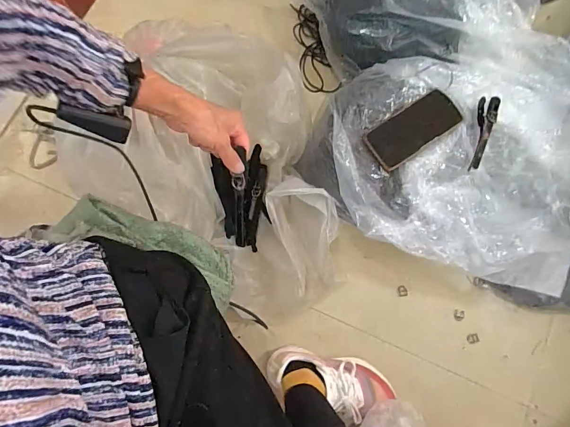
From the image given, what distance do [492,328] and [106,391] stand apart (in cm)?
72.1

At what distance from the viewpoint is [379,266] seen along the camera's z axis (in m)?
0.756

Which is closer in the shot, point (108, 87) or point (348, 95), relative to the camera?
point (108, 87)

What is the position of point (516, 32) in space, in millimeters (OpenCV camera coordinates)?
(433, -338, 689)

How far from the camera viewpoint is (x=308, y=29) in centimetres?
87.9

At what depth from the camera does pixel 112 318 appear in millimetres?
290

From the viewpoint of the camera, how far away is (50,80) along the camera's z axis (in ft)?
1.046

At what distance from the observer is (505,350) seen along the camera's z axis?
73.3cm

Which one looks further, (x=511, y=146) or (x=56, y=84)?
(x=511, y=146)

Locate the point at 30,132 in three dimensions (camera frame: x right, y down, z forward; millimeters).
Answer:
(-535, -170, 775)

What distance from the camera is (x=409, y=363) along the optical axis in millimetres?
720

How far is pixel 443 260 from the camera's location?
613 millimetres

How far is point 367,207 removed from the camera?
60.7cm

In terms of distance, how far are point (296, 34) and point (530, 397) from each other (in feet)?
3.018

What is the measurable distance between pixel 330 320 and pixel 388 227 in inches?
9.48

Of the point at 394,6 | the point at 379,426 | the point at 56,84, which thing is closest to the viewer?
the point at 56,84

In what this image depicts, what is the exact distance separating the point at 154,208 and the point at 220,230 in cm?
13.8

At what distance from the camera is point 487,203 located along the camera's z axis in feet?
1.914

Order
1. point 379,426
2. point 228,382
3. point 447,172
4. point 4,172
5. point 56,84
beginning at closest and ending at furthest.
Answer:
1. point 56,84
2. point 228,382
3. point 379,426
4. point 447,172
5. point 4,172

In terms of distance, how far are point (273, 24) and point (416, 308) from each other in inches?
28.73

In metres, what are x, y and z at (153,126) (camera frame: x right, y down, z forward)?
(-0.237, -0.156, 0.663)

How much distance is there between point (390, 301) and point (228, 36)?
62.1 centimetres

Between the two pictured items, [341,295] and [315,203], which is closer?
[315,203]
